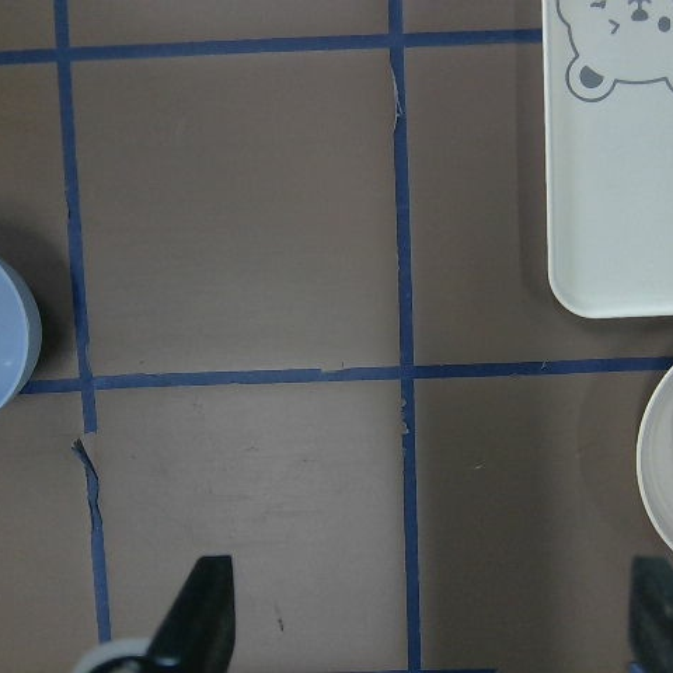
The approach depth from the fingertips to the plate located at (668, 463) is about 31.5 cm.
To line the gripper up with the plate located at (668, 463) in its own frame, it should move 20.4 cm right and 6.9 cm down.
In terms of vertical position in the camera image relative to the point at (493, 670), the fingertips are further up.
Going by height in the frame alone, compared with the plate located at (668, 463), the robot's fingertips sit lower.
